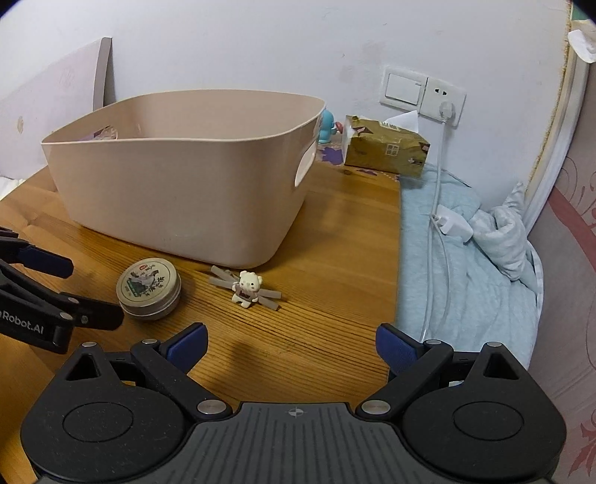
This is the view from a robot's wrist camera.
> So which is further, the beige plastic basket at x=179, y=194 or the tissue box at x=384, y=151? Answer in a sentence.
Comparing how far the beige plastic basket at x=179, y=194 and the tissue box at x=384, y=151 are from the camera, the farther is the tissue box.
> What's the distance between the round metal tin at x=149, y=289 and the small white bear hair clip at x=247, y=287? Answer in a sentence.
Measured point to point, the round metal tin at x=149, y=289 and the small white bear hair clip at x=247, y=287 are 74 mm apart.
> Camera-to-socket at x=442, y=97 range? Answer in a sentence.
From the viewpoint of this photo, the socket at x=442, y=97 is 427 mm away.
